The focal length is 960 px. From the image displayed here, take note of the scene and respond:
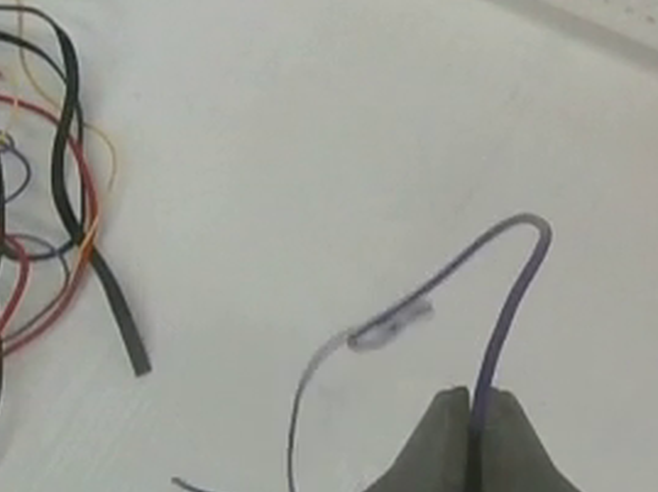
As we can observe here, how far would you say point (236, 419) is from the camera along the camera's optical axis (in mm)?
443

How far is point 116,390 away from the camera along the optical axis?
1.484 feet

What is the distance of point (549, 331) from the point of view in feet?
1.449

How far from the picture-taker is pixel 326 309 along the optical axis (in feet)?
1.495

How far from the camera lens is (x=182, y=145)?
48.9cm

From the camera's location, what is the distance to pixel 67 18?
20.41 inches

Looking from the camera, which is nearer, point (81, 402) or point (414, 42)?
point (81, 402)

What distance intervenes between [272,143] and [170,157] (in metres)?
0.050

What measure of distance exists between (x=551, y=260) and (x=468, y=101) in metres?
0.093

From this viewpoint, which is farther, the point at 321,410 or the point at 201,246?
the point at 201,246

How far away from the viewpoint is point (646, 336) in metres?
0.436

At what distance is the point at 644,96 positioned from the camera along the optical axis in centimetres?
47.6

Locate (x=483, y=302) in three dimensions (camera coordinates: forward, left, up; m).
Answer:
(0.450, -0.074, -0.027)

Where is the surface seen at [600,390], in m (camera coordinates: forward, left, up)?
(0.430, -0.126, -0.067)

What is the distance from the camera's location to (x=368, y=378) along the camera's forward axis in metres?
0.443

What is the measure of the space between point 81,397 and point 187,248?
0.275 feet

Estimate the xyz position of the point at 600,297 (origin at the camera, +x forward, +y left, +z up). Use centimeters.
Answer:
(44.5, -13.0, -2.4)

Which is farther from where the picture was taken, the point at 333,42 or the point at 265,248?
the point at 333,42

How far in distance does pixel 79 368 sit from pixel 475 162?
0.211 m

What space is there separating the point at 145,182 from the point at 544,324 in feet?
0.672

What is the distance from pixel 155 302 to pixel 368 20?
0.179 meters
